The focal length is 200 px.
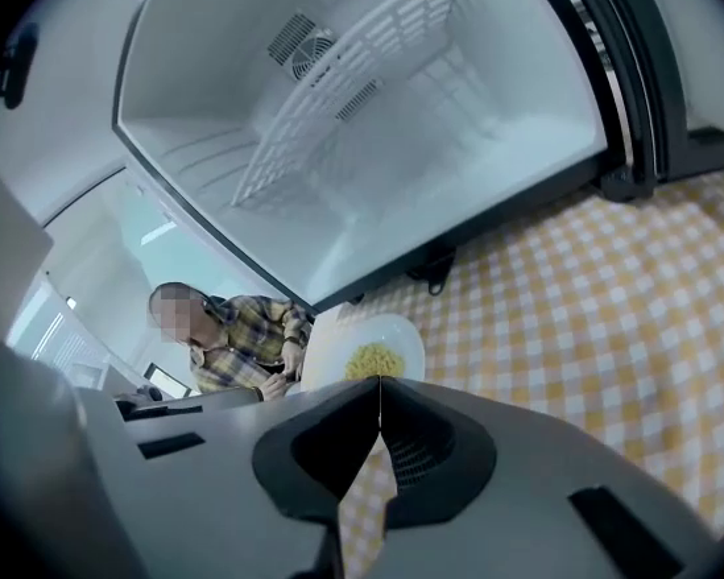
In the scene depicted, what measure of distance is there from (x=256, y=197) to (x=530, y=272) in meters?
0.352

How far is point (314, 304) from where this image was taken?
0.289 metres

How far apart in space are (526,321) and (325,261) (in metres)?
0.283

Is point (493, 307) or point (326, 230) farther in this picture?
point (326, 230)

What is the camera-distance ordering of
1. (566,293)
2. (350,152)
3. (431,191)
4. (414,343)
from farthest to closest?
(350,152) → (431,191) → (414,343) → (566,293)

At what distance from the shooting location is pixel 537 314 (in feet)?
0.356

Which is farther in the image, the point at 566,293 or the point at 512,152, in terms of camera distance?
the point at 512,152

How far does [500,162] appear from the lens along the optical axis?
149 millimetres

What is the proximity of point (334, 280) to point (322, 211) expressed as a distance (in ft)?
0.576

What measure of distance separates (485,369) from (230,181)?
0.375 m

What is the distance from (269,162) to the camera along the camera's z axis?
0.224 metres

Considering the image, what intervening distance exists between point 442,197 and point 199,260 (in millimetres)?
1623

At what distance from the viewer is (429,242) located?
0.173 metres

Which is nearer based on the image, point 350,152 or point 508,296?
point 508,296

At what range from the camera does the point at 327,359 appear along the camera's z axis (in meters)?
0.293

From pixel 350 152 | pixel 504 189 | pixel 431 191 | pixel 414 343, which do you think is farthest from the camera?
pixel 350 152

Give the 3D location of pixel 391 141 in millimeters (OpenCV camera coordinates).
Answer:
(43, -241, 275)

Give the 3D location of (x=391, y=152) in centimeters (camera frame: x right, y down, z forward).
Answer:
(4.5, -22.9, 28.8)

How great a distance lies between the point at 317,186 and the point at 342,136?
0.108 meters

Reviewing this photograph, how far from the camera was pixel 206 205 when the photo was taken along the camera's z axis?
8.43 inches

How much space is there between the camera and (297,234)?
30.8 cm

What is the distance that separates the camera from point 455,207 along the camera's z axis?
16.3 centimetres

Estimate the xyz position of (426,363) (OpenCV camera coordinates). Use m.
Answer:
(0.055, 0.065, 0.161)
